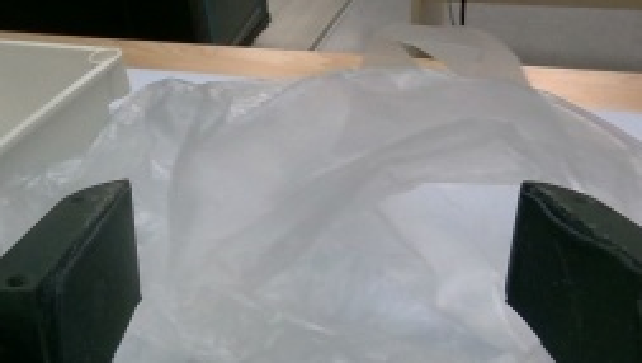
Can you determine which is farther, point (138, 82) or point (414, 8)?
point (414, 8)

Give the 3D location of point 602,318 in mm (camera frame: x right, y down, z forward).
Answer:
(40, 19, 79)

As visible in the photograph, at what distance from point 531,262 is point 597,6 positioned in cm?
151.6

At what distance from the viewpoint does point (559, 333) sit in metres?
0.089

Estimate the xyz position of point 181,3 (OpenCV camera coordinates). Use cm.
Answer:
(-38.8, -49.2, 152.4)

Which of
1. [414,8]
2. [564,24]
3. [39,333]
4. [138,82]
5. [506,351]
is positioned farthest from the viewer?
[564,24]

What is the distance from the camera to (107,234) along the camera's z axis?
8.5 centimetres

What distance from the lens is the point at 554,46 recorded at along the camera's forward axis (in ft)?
6.682

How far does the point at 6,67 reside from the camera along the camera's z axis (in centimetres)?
34.1

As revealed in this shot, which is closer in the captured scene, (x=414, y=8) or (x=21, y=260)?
(x=21, y=260)

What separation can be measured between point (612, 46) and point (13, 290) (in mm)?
2254

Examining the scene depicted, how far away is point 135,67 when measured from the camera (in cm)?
52.0

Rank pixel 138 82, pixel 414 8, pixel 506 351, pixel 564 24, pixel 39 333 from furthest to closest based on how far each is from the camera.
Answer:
pixel 564 24, pixel 414 8, pixel 138 82, pixel 506 351, pixel 39 333

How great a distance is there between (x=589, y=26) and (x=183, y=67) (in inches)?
80.03

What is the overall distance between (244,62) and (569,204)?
1.478 ft

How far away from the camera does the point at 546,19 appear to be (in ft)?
7.289

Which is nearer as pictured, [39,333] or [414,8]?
[39,333]

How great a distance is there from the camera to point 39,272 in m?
0.067

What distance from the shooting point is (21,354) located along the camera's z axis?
0.212 feet

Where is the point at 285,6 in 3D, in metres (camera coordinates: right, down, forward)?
(-0.163, -0.792, 2.515)

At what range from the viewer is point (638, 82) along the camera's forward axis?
43.6 centimetres
